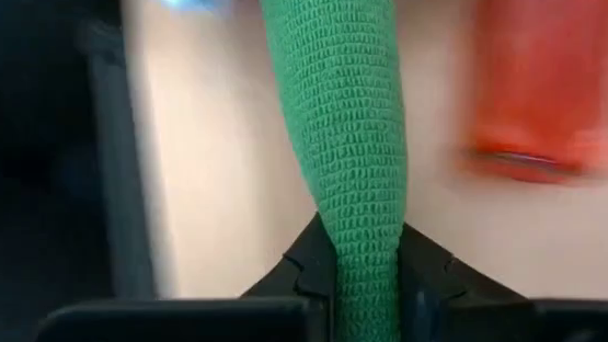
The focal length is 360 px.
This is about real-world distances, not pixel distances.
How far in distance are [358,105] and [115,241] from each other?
133mm

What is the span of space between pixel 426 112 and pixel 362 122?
59 millimetres

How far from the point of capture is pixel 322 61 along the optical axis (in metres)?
0.088

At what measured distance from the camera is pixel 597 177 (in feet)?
0.374

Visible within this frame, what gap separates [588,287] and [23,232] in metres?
0.241

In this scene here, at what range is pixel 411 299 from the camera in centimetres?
6.9

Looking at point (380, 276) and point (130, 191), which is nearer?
point (380, 276)

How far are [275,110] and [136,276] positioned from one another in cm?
9.4

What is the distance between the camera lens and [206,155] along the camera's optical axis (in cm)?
15.5

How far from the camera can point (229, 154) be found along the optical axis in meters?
0.153

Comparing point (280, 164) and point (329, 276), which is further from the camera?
point (280, 164)

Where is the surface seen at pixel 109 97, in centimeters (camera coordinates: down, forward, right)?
(-3.5, 17.2, -9.3)

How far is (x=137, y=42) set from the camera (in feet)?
0.563

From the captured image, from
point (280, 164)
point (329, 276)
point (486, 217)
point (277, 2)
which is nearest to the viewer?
point (329, 276)

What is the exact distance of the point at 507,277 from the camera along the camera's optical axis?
0.118 m

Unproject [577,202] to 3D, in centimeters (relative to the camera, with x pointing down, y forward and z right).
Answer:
(1.1, 11.5, 9.3)

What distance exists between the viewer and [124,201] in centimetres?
16.4
